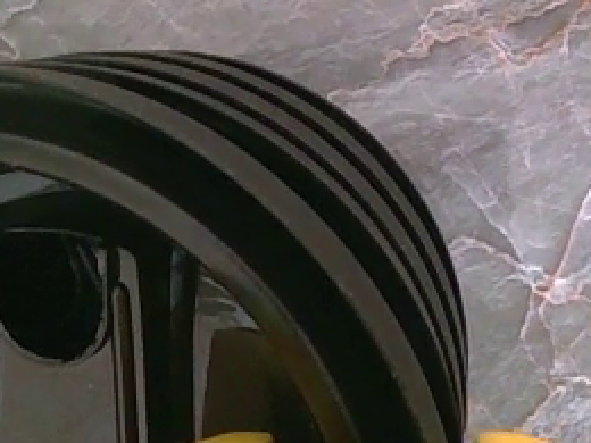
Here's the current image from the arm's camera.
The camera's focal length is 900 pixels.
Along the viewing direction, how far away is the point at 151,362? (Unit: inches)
~4 inches
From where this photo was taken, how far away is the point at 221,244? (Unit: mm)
~75 millimeters
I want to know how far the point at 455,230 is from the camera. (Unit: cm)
~15 centimeters
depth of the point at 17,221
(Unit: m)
~0.10 meters
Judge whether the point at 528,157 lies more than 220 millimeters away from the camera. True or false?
False
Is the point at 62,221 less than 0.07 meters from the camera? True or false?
False
